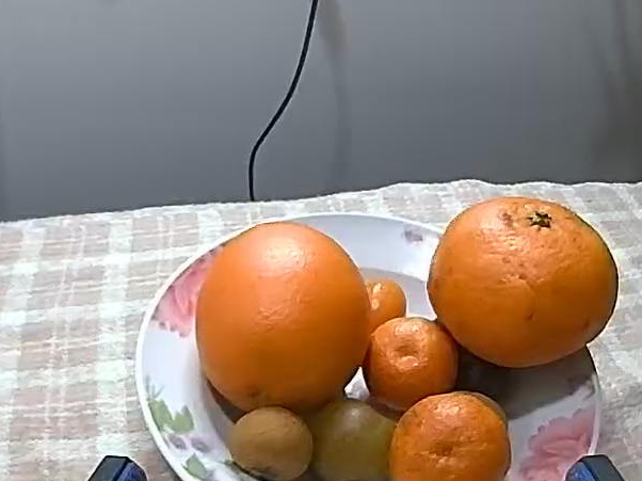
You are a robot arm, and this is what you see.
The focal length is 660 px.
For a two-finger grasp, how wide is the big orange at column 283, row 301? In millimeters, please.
Around 60 millimeters.
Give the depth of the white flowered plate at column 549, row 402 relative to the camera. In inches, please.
Around 9.9 inches.
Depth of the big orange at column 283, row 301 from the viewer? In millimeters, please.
Around 218 millimeters.
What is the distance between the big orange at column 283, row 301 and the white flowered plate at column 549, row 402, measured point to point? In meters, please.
Around 0.114 meters.
